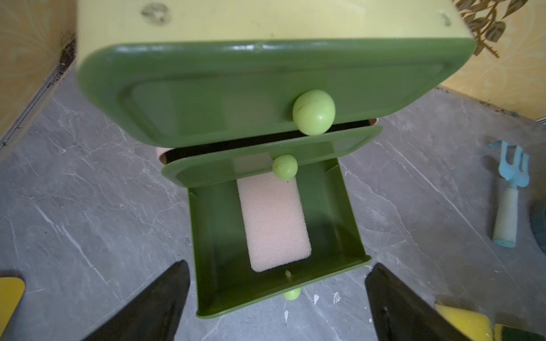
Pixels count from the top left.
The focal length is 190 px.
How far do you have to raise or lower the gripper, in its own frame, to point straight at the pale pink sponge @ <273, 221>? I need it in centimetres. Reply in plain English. The gripper's vertical error to the pale pink sponge @ <273, 221>, expressed in its own frame, is 6.3 centimetres down.
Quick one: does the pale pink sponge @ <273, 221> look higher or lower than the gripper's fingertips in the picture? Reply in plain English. In the picture, the pale pink sponge @ <273, 221> appears higher than the gripper's fingertips.
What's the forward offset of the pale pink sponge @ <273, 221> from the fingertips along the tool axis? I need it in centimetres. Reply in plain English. Only counting the approach direction, the pale pink sponge @ <273, 221> is forward of the fingertip plane by 10.5 centimetres.
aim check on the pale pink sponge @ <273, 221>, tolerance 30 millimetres no
